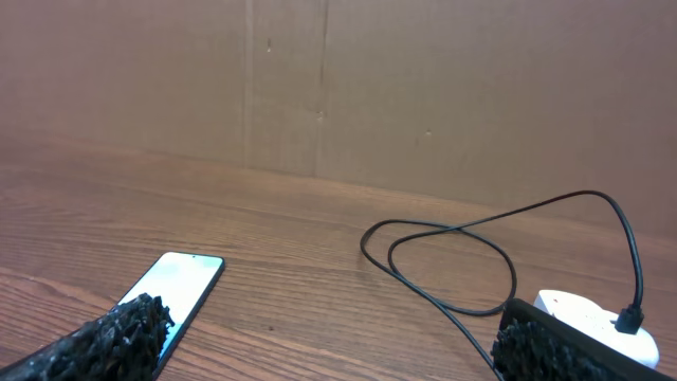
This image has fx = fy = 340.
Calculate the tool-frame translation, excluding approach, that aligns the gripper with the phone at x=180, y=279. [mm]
166 mm left / 167 mm down.
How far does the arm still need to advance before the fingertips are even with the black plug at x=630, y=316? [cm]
13.1 cm.
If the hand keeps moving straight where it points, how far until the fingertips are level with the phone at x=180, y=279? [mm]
216 mm.
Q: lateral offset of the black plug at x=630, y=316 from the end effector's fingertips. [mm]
231 mm right.
